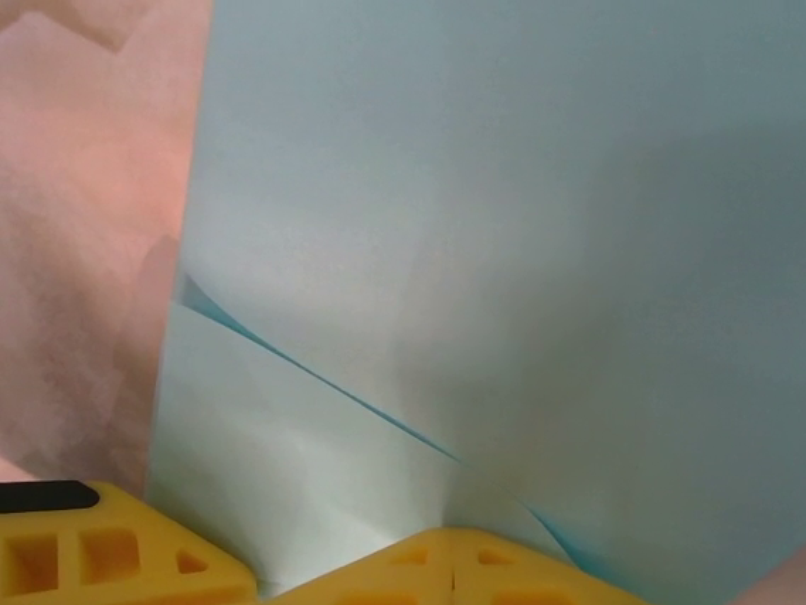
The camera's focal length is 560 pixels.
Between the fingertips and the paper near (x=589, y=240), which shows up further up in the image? The paper near (x=589, y=240)
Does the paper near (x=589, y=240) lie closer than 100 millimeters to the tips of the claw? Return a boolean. True
